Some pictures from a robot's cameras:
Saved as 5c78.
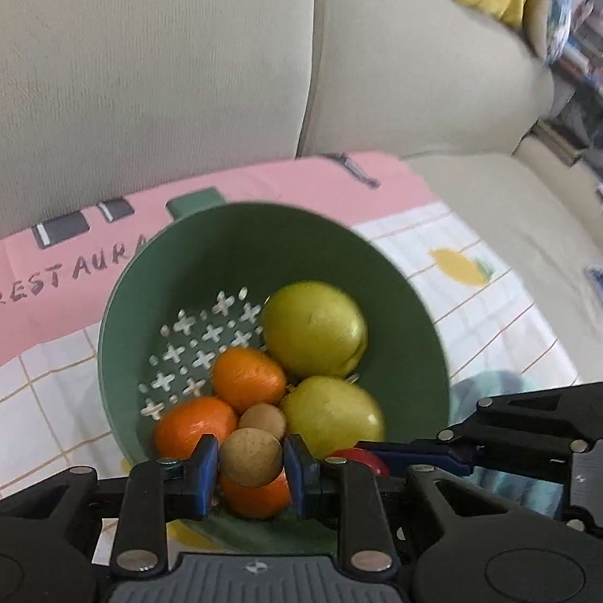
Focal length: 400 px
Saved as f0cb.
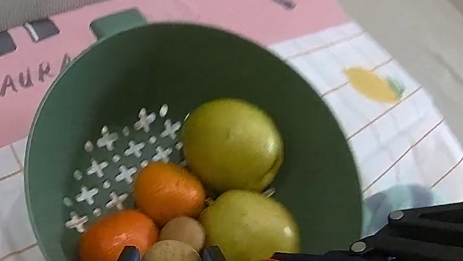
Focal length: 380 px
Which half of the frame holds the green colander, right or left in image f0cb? left
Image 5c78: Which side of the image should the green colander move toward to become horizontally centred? right
